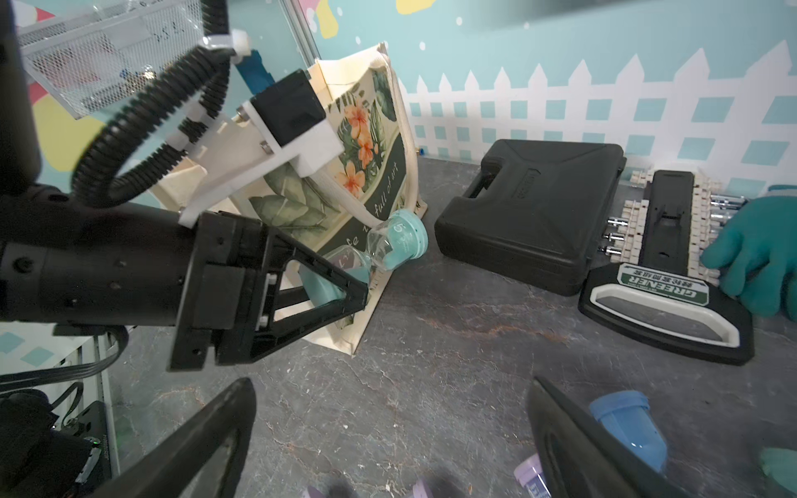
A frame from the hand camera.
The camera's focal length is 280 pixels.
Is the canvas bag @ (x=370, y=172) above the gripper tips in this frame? Yes
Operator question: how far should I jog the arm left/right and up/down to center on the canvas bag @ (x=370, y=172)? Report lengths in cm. Left by 2.8 cm / up by 0.7 cm
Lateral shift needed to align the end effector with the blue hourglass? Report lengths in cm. Right by 18.5 cm
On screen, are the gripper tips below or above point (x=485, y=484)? Above
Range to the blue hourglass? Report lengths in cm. About 21.8 cm
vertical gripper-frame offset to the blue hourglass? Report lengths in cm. Down by 13.1 cm
